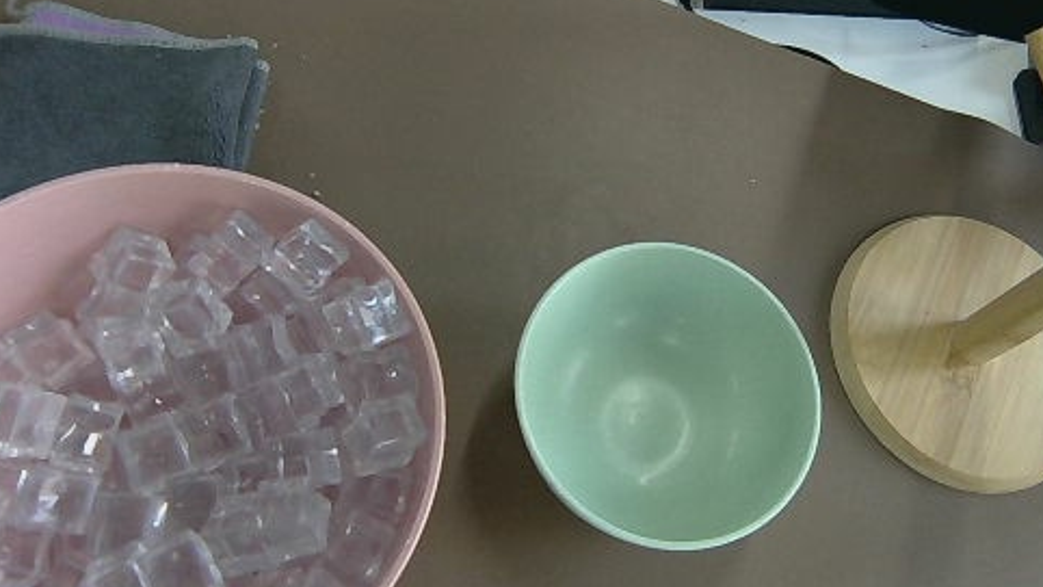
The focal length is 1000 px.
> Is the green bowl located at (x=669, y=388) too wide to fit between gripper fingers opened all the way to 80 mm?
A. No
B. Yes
B
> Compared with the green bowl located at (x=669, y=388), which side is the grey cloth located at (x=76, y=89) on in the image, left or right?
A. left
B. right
A
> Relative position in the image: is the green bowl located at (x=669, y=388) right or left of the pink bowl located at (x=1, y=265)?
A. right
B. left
A
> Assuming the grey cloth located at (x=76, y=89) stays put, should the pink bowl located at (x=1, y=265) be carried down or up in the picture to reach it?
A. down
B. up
B
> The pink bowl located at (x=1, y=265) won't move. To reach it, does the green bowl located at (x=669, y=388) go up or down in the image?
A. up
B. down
A
